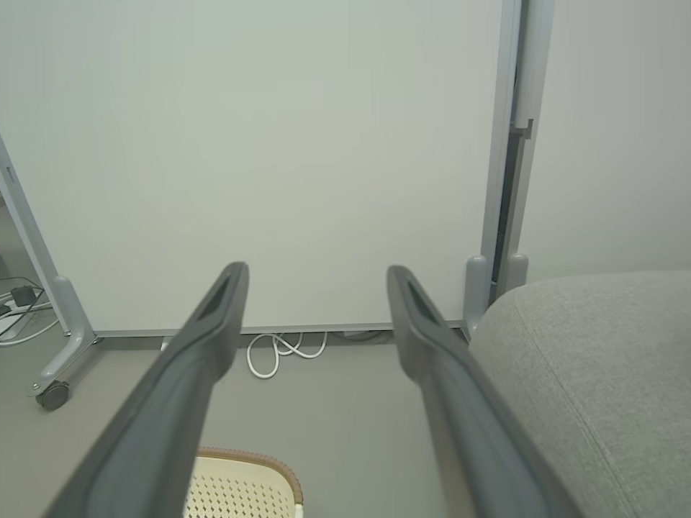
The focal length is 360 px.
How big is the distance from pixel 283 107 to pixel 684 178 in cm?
74.2

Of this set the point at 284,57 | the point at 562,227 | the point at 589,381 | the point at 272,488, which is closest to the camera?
the point at 589,381

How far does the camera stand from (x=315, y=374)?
80.2 cm

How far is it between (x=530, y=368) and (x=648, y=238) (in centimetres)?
57.3

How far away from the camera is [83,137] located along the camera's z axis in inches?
25.48

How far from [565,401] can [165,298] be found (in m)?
0.797

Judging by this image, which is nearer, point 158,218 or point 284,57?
point 284,57

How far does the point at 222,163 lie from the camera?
668 mm

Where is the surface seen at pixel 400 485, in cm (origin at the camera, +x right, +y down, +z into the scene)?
(8.8, 36.7, 57.4)

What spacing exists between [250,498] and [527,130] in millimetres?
736

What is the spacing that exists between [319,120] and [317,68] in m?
0.084

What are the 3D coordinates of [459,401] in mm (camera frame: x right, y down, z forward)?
(21, 26, 66)

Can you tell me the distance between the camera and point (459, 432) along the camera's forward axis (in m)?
0.062

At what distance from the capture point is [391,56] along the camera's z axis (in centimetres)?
58.4

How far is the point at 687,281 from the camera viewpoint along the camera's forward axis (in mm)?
404

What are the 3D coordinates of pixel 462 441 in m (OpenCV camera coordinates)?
(0.020, 0.031, 0.061)

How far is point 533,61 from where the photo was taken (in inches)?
22.95

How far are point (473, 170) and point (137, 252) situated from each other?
2.373ft

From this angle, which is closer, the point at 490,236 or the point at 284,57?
the point at 284,57

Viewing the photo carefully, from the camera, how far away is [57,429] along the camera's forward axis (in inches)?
27.10

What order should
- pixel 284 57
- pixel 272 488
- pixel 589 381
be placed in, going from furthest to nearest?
pixel 284 57, pixel 272 488, pixel 589 381

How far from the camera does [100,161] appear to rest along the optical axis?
0.667 metres

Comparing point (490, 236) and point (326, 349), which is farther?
point (326, 349)
